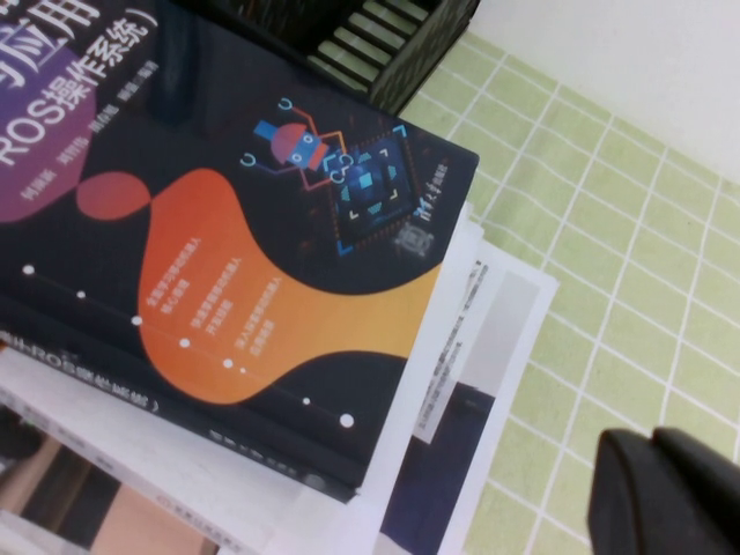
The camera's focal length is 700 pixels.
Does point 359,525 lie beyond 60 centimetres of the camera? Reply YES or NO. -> NO.
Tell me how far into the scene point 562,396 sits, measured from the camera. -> 38.6 centimetres.
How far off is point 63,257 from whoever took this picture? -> 23.2 centimetres.
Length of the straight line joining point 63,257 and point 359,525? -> 13.4 centimetres.
